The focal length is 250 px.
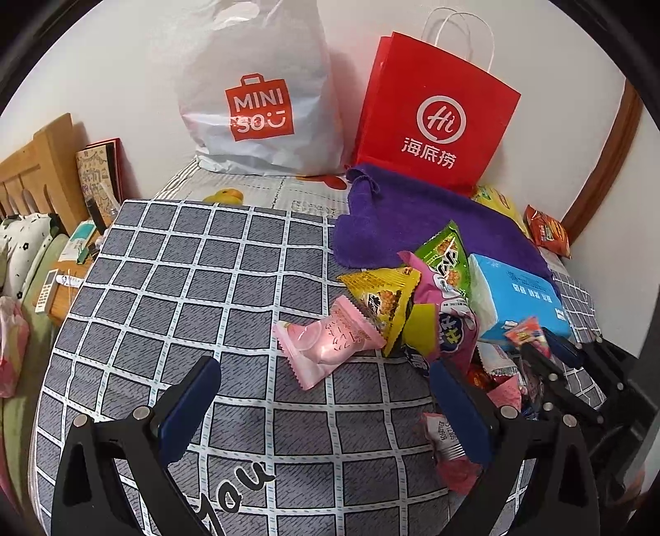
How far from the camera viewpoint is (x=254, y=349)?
181 millimetres

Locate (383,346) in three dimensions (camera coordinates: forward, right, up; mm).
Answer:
(188, 44, -46)

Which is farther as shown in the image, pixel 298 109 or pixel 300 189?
pixel 300 189

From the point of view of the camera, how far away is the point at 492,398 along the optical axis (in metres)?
0.143

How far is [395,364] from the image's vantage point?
0.198m

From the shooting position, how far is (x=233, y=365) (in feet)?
0.555

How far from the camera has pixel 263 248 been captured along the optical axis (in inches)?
9.88

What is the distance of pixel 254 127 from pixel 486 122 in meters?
0.364

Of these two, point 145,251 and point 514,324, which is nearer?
point 514,324

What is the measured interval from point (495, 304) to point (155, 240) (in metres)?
0.339

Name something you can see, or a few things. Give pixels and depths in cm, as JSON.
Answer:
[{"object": "pale pink wrapped sweet", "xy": [326, 340], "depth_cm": 17.6}, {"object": "white shopping bag", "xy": [260, 95], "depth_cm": 26.0}, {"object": "green bag", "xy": [446, 258], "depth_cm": 21.4}, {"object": "checked bedspread", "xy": [198, 297], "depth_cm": 19.9}, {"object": "yellow triangular bag", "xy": [384, 293], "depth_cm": 18.5}, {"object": "purple towel", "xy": [413, 219], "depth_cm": 35.4}]

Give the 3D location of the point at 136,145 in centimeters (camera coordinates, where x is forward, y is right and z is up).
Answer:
(41.6, -46.2, 34.5)

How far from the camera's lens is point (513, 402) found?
4.91 inches

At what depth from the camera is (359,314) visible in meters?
0.195

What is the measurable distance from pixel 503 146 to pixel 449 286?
0.505 metres

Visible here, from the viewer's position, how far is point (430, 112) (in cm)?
29.9

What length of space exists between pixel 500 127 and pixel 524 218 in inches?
14.79

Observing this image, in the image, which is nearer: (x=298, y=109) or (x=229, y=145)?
(x=298, y=109)
